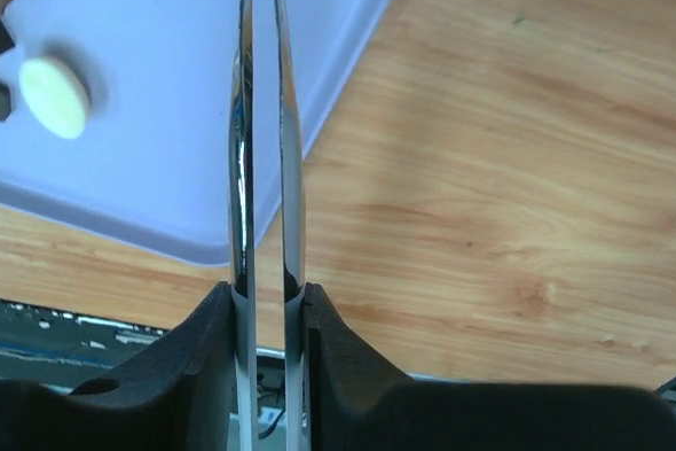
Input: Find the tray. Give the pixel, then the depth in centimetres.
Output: (155, 127), 25.1cm
